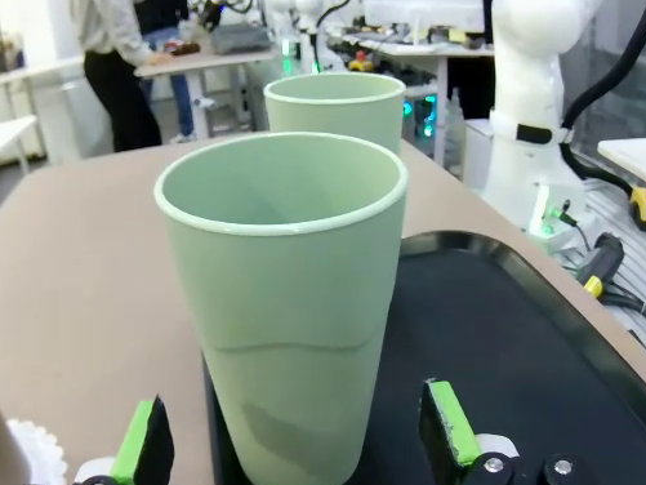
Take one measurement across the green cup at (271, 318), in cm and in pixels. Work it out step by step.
Physical size ≈ 7.1 cm
Opposite edges: (200, 340), (393, 282)
Size in the image = √((393 − 200)² + (340 − 282)²) = 202 px
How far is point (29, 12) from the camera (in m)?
2.838
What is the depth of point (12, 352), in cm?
32.6
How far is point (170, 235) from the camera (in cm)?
14.3
